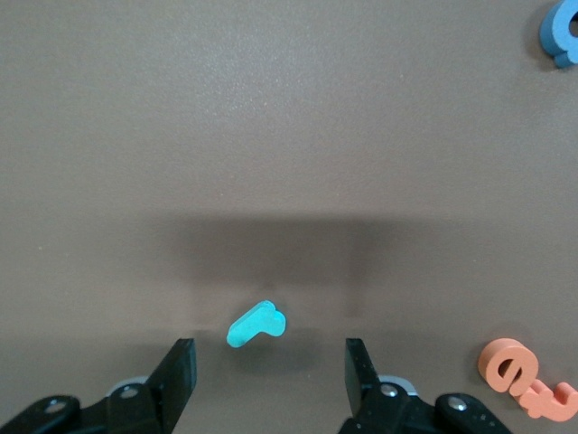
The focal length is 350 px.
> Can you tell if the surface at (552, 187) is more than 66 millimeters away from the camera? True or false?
true
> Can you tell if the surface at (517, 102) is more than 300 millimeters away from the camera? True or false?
false
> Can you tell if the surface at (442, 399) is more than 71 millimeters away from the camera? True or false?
true
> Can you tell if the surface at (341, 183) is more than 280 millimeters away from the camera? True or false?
false
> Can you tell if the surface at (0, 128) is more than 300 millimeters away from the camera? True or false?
false
